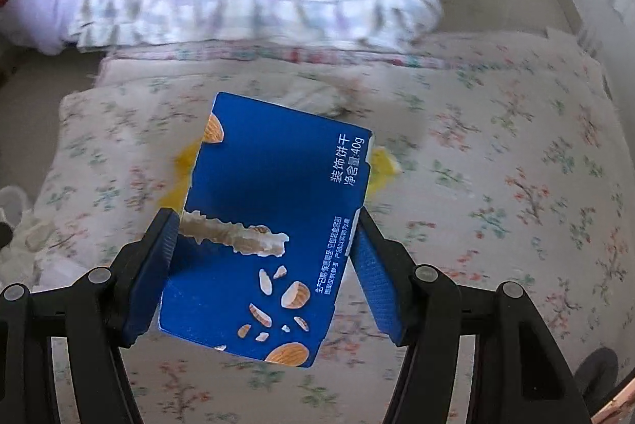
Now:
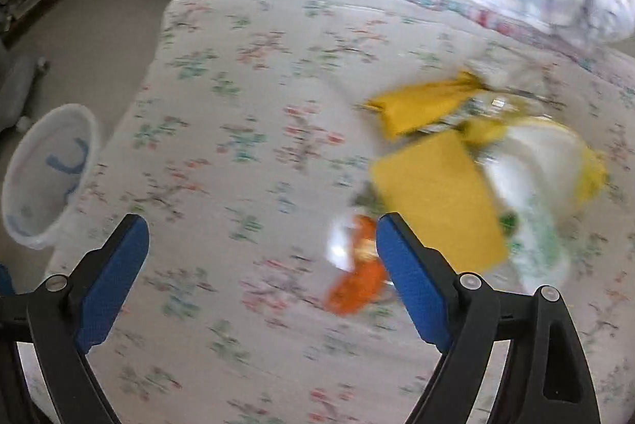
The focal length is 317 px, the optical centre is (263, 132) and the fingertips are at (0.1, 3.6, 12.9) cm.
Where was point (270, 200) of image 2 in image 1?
[123, 233]
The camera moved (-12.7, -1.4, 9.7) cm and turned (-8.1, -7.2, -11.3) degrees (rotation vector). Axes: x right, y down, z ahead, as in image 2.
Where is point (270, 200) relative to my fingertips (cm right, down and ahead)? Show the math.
Match in image 1: (123, 233)
Lens distortion: too large to triangulate
Depth ≈ 22.7 cm
Right of the camera = (x − centre x) × depth ÷ focal length = (270 − 263) × 22.7 ÷ 317 = 0.5 cm
Down from the camera = (y − centre y) × depth ÷ focal length = (200 − 132) × 22.7 ÷ 317 = 4.9 cm
Offset = (right, down, depth) − fingertips = (0.5, 4.9, 22.7) − (0.1, 3.6, 12.9) = (0.4, 1.3, 9.8) cm
Is that point where the fingertips would close? no
